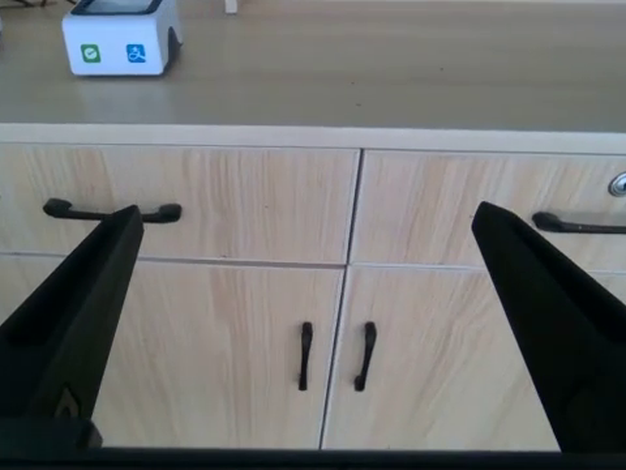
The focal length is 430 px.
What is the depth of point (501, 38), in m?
0.52
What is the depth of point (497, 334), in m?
0.51
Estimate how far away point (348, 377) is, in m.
0.56
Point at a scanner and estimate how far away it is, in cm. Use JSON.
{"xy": [119, 38], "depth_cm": 40.0}
